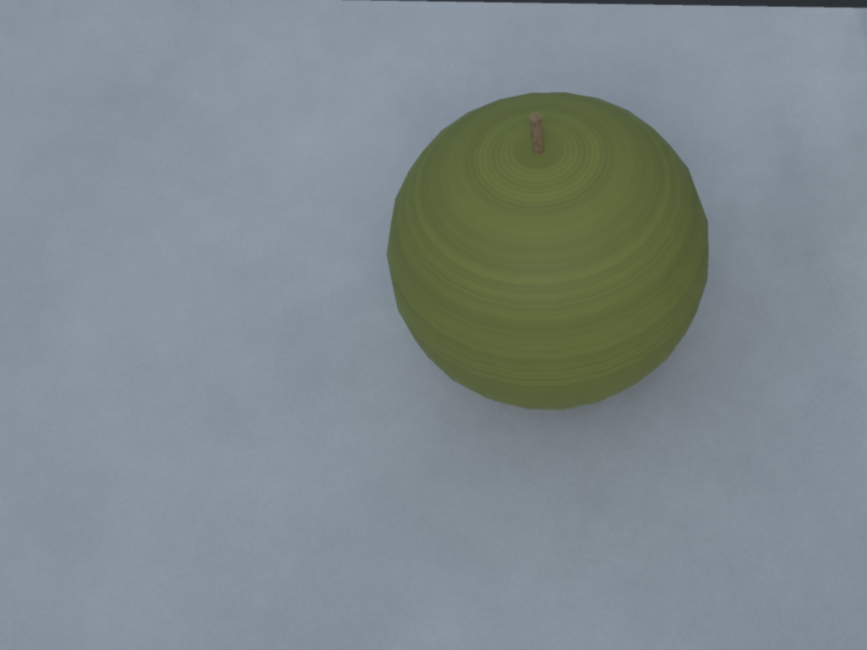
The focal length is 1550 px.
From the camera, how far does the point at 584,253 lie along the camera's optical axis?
0.317 metres

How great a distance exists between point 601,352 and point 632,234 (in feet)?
0.084

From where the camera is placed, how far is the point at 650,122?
1.370ft

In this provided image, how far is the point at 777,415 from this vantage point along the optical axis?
358 millimetres

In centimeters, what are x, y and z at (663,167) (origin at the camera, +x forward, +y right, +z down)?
(33.1, 4.9, -3.4)

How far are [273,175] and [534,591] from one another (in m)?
0.145

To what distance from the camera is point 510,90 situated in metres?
0.431

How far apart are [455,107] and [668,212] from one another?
0.118m

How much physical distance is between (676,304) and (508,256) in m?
0.040

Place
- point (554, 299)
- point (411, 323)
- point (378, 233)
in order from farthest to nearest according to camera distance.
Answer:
1. point (378, 233)
2. point (411, 323)
3. point (554, 299)

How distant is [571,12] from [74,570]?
21.1 centimetres

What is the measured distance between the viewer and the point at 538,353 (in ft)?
1.065

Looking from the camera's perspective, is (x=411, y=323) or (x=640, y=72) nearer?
(x=411, y=323)

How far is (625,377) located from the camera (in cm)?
33.6

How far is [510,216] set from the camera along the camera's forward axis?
0.319 m

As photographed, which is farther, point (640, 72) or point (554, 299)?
point (640, 72)

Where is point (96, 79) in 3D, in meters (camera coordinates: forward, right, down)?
(0.453, -0.099, -0.072)

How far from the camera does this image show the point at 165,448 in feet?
1.221

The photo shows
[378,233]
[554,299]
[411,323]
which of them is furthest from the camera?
[378,233]

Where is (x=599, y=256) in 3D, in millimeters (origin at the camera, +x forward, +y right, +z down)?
(318, 34, -14)

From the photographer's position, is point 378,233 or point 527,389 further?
point 378,233

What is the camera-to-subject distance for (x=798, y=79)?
0.421 meters

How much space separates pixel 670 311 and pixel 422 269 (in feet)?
0.175
